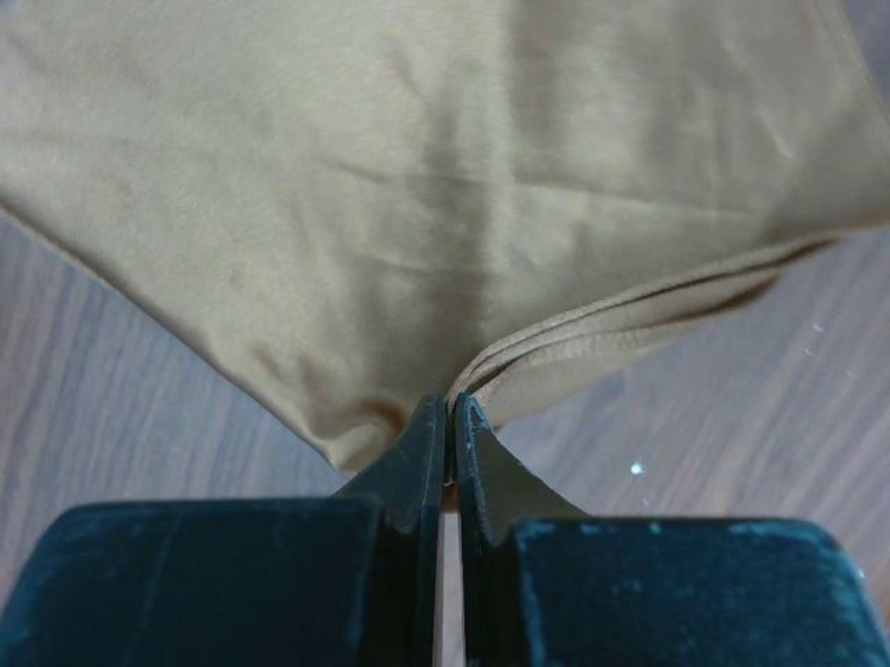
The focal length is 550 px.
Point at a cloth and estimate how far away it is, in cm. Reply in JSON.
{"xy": [381, 204], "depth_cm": 18.2}
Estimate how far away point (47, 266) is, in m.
0.164
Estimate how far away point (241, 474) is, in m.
0.203
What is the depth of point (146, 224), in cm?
16.7
